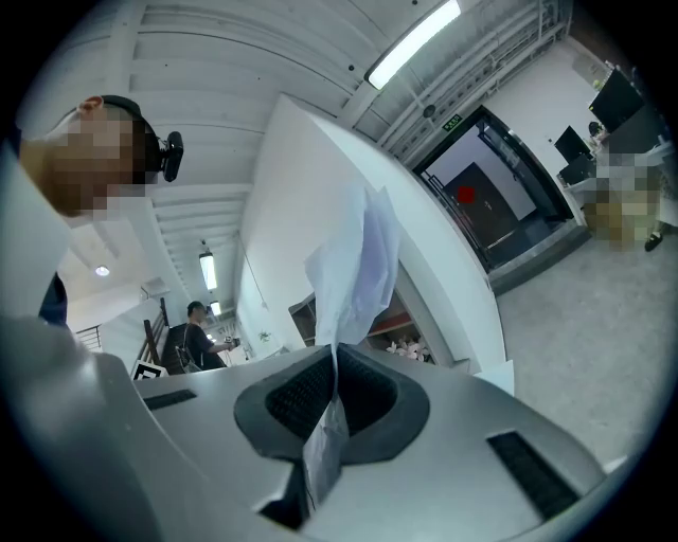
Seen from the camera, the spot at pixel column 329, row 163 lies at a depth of 30.1 inches.
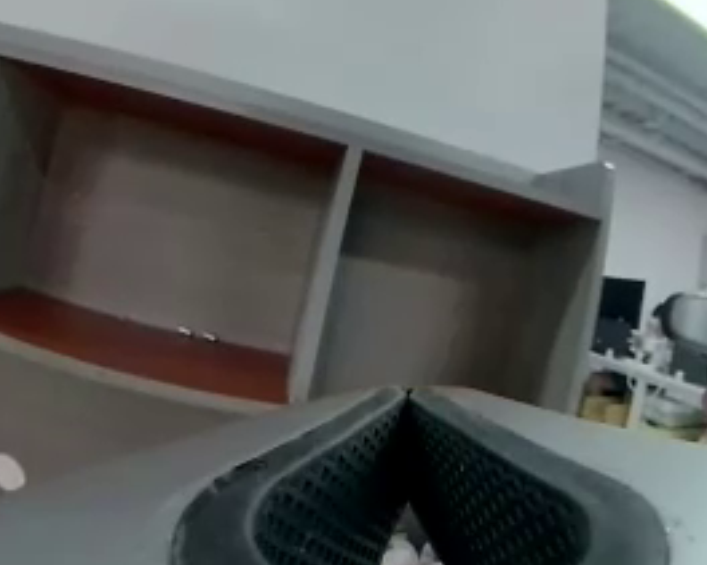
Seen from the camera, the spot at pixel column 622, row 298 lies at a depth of 103.8 inches.
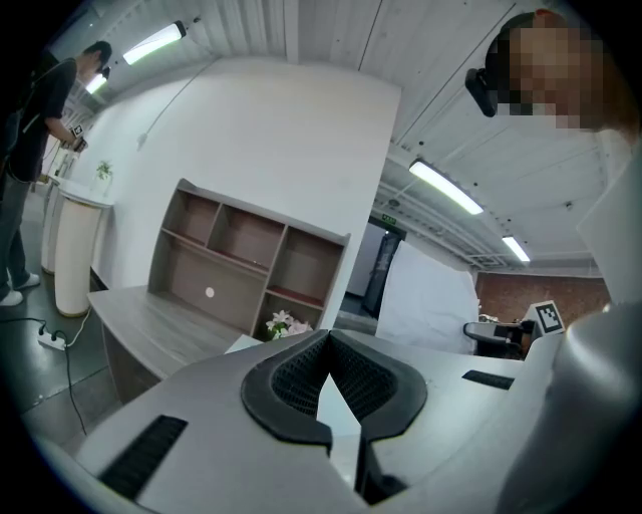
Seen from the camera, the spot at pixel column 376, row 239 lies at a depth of 160.4 inches.
